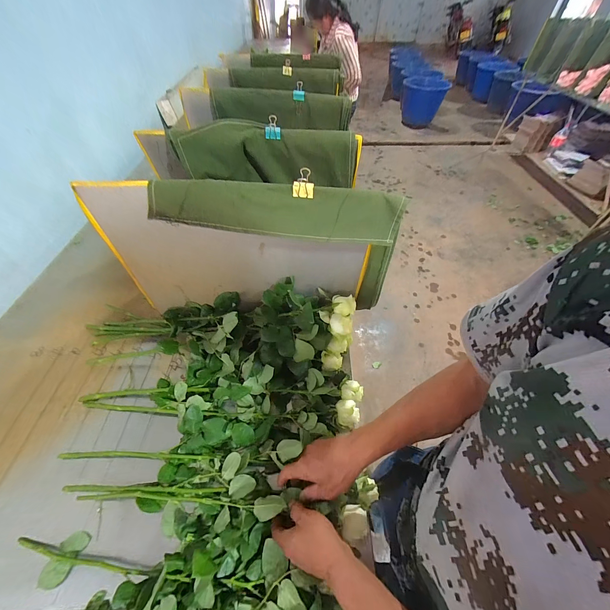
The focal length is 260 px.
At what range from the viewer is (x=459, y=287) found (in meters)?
1.742

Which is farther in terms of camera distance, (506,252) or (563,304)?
(506,252)

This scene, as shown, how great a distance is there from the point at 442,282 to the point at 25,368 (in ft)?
6.564

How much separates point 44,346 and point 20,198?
0.697 m

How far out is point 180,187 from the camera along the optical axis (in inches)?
16.40

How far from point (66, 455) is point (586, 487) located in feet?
2.480

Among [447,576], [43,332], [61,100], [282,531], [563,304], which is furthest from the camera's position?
[61,100]

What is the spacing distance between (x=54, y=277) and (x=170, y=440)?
700 millimetres

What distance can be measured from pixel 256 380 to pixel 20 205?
3.685ft

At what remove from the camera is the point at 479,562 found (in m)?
0.236

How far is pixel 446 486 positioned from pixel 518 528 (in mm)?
82

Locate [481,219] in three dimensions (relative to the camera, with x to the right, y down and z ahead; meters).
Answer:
(1.458, -0.708, 2.179)

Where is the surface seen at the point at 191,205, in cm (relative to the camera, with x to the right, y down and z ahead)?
(-18.4, -16.0, 42.7)

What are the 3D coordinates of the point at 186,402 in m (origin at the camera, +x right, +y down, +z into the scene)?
(-0.246, 0.201, 0.548)

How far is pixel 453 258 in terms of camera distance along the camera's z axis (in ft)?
6.341

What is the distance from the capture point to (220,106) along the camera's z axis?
782 millimetres

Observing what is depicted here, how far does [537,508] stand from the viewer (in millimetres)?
197

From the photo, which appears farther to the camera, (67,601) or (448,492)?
(67,601)

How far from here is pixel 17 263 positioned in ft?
2.866

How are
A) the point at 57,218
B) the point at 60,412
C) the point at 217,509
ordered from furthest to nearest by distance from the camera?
the point at 57,218, the point at 60,412, the point at 217,509

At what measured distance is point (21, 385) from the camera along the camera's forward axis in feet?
2.020

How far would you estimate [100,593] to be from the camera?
414 millimetres

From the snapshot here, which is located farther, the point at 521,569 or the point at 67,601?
the point at 67,601
